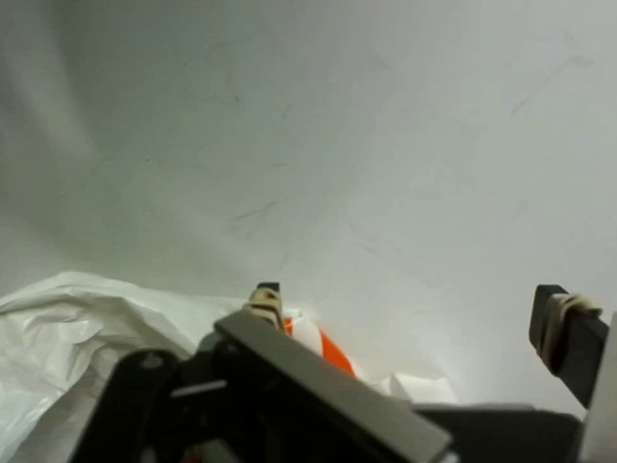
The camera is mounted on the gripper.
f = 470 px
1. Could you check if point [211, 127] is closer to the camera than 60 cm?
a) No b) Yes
b
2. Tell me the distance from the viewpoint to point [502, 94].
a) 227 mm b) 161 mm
a
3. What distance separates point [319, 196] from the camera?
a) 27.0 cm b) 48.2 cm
a
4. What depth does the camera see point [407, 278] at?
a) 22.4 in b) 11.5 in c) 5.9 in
b
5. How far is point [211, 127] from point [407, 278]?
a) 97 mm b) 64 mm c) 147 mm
c
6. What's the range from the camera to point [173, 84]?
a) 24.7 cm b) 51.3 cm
a
